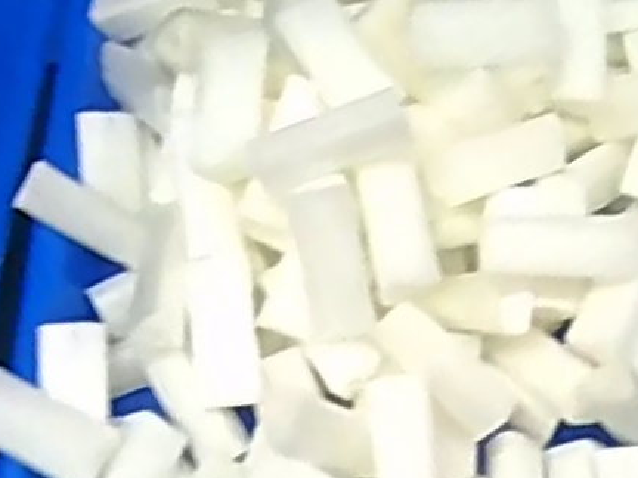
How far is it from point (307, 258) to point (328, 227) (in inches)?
0.43

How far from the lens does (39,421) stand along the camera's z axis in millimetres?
341

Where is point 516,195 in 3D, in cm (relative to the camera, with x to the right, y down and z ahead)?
(6.2, -1.4, 35.3)

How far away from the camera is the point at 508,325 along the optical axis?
1.114 feet

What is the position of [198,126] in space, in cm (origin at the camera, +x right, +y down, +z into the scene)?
(-3.6, -3.4, 34.3)

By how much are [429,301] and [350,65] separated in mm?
74

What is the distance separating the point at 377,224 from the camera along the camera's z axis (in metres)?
0.325

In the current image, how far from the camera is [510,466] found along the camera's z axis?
34.4cm

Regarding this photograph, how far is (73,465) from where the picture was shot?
33.8 centimetres

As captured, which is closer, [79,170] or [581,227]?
[581,227]

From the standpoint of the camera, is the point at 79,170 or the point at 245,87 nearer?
the point at 245,87

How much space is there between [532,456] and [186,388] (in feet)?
0.357

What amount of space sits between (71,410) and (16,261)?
0.057 meters

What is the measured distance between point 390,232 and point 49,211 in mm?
117

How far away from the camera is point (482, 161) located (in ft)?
1.149

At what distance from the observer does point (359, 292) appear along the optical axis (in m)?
0.329

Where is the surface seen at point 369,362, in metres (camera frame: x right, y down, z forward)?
(0.015, 0.037, 0.338)

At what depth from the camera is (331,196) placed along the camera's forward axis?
0.319 metres

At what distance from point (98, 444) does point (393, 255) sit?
106 mm

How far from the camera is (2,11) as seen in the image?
1.464 ft

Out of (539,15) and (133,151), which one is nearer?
(539,15)
